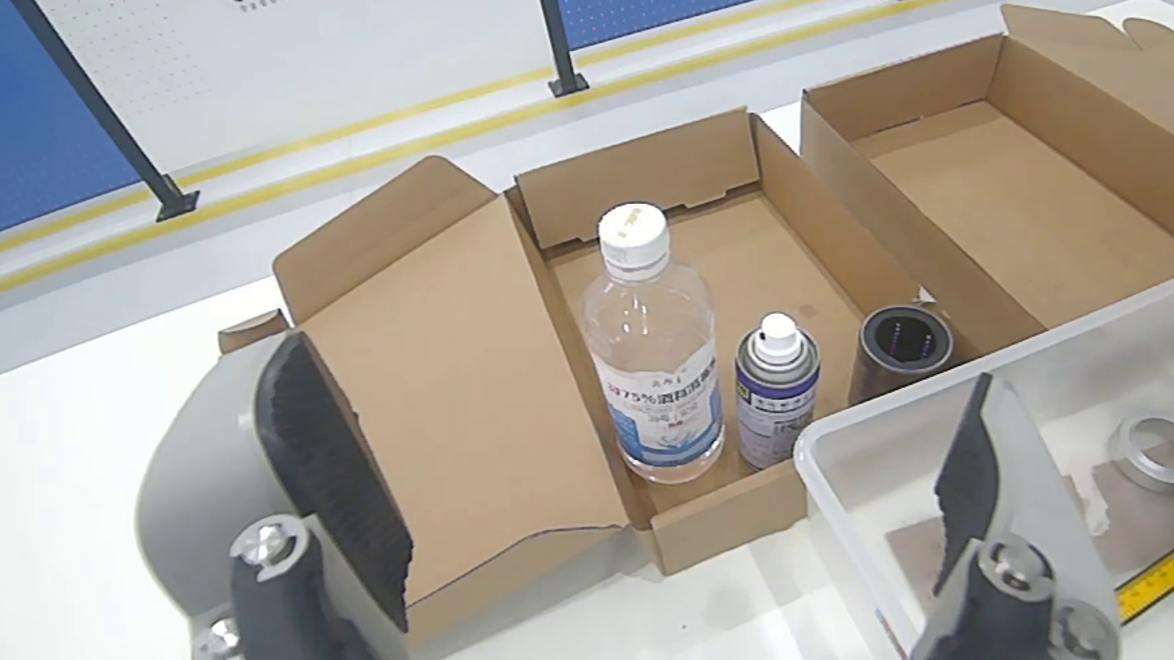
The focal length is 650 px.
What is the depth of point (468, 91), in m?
2.369
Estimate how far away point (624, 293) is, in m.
0.299
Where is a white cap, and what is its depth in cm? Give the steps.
Position in the image: (635, 234)
Opposite edges: (630, 205), (638, 275)
Apparent size = √((638 - 630)² + (275 - 205)²) = 70 px
Real size ≈ 3.1 cm
Distance from the camera = focal length · real size / apparent size = 650 · 3.1 / 70 = 28.8 cm
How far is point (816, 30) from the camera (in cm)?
241.5
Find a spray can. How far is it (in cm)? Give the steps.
Position in the image: (777, 366)
Opposite edges: (737, 391), (816, 391)
Apparent size = 816 - 737 = 79 px
Real size ≈ 4.1 cm
Distance from the camera = focal length · real size / apparent size = 650 · 4.1 / 79 = 33.7 cm
